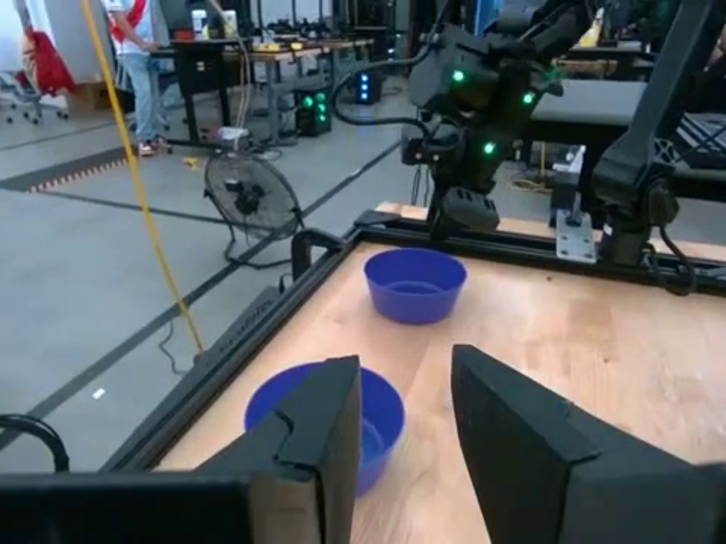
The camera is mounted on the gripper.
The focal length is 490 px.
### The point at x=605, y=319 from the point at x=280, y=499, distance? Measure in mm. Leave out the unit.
604

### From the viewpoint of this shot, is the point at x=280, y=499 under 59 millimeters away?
yes

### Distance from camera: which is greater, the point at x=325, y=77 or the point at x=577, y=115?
point at x=325, y=77

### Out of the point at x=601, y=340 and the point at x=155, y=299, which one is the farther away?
point at x=155, y=299

